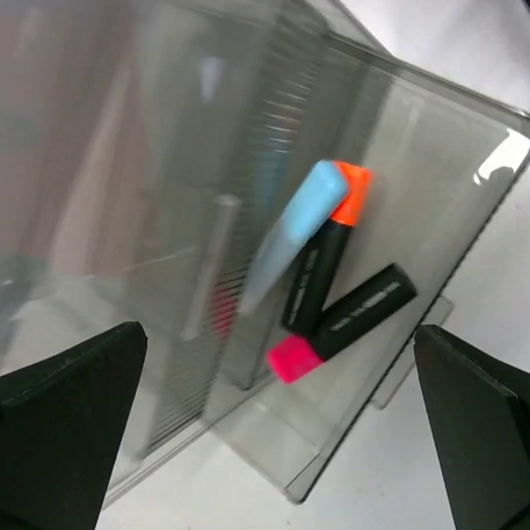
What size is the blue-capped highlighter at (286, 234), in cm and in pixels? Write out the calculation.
Physical size ~ 8.3 cm
Edge pixels: (246, 284), (339, 170)
Size in the image = sqrt((339 - 246)**2 + (284 - 170)**2) = 147 px
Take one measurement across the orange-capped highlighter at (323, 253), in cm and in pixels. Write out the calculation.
Physical size ~ 10.5 cm
Edge pixels: (295, 333), (355, 166)
Size in the image = sqrt((355 - 295)**2 + (333 - 166)**2) = 177 px
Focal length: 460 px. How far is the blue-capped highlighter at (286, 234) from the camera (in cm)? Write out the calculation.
Depth = focal length * physical size / size in the image = 460 * 8.3 / 147 = 26.0 cm
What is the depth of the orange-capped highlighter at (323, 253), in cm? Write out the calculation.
Depth = focal length * physical size / size in the image = 460 * 10.5 / 177 = 27.3 cm
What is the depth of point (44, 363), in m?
0.105
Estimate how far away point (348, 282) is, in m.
0.338
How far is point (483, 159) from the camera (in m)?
0.283
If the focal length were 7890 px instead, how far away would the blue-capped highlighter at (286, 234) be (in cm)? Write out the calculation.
Depth = focal length * physical size / size in the image = 7890 * 8.3 / 147 = 445.5 cm
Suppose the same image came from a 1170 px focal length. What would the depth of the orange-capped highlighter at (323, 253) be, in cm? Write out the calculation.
Depth = focal length * physical size / size in the image = 1170 * 10.5 / 177 = 69.4 cm
